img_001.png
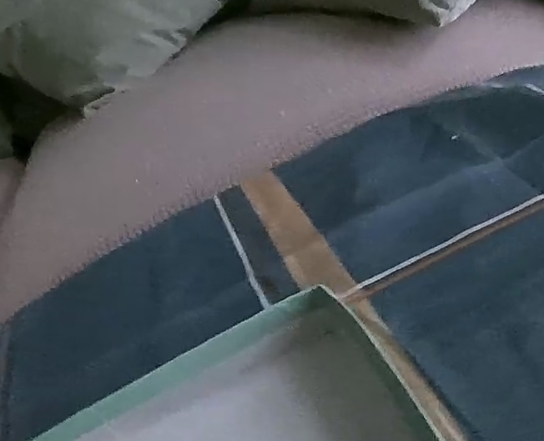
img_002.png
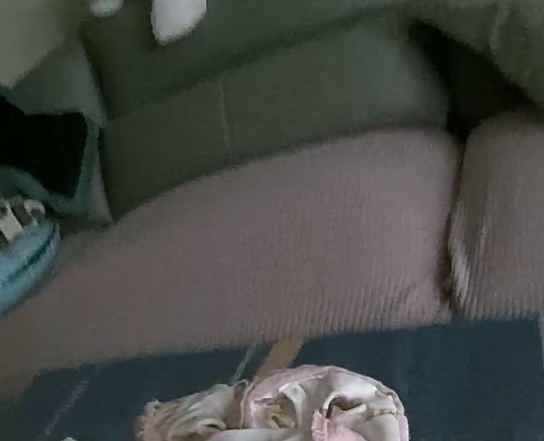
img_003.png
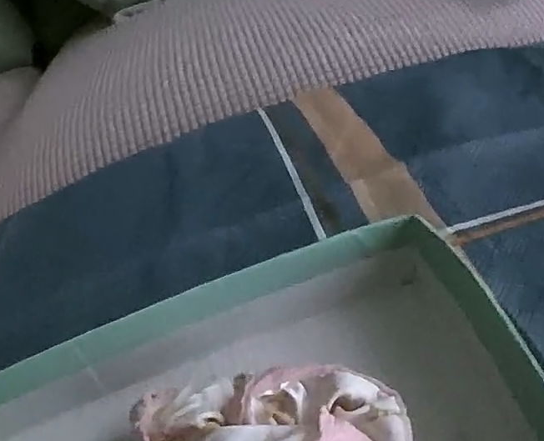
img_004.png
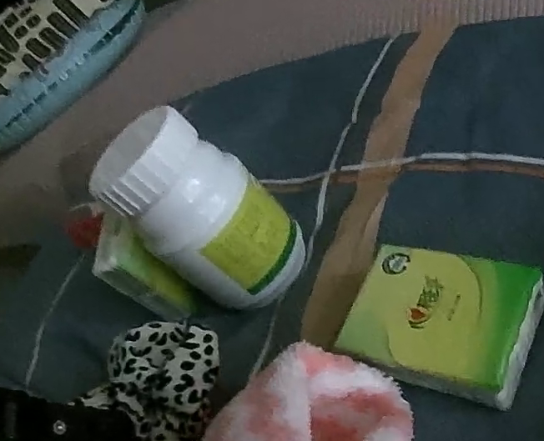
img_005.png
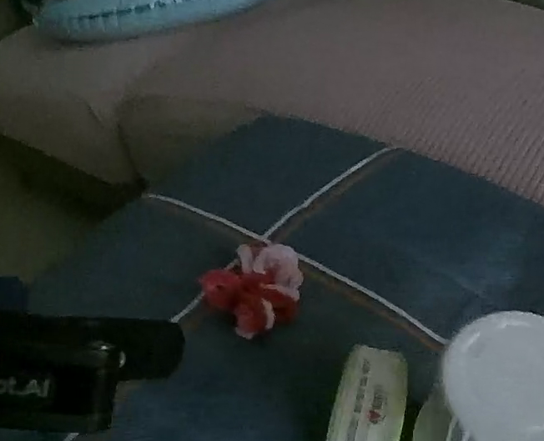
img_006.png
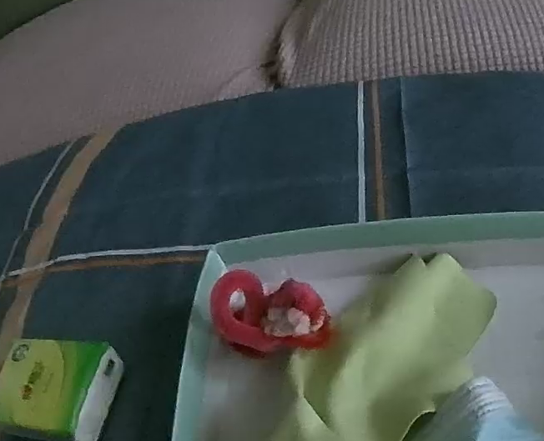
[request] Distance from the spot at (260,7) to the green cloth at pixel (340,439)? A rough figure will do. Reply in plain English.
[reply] Roughly 540 mm.
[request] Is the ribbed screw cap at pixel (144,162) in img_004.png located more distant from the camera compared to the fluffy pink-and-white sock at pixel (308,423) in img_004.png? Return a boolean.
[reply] True
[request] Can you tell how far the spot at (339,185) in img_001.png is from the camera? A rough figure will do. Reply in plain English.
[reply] It's 325 mm away.
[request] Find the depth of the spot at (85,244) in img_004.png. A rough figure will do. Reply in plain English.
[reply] Looks like 346 mm.
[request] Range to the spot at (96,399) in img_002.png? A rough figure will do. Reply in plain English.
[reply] Depth: 440 mm.
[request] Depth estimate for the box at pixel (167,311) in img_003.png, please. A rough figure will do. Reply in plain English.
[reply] Around 158 mm.
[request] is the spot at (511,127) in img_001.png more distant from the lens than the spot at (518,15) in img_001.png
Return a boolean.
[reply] False
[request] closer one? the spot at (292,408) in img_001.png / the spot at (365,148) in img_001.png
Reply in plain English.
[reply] Pretty sure it's the spot at (292,408) in img_001.png.
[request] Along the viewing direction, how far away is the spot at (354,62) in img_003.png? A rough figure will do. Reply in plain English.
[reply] Somewhere near 340 mm.
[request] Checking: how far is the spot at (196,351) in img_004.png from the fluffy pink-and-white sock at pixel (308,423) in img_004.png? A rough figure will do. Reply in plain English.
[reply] Close to 77 mm.
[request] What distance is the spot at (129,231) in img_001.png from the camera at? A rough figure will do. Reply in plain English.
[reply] Roughly 398 mm.
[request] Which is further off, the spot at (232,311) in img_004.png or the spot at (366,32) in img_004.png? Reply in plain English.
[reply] It's the spot at (366,32) in img_004.png.
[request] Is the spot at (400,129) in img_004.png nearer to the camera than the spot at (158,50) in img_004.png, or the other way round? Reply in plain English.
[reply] The closer one is the spot at (400,129) in img_004.png.
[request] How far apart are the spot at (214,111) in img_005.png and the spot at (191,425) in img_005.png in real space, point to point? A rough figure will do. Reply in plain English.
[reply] Looks like 394 mm.
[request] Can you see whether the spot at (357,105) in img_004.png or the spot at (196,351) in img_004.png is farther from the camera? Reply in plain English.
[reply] That would be the spot at (357,105) in img_004.png.
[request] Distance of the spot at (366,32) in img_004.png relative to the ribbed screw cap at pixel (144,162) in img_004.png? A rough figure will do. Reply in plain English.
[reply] 268 mm
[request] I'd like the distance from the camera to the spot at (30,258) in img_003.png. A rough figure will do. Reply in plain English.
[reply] About 253 mm.
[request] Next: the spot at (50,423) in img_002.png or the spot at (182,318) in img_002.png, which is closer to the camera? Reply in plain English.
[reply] The spot at (50,423) in img_002.png is closest.
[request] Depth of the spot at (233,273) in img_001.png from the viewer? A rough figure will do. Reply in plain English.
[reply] About 295 mm.
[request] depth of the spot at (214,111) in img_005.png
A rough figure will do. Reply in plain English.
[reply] Looks like 546 mm.
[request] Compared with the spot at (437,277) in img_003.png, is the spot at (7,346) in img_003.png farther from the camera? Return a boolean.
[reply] True
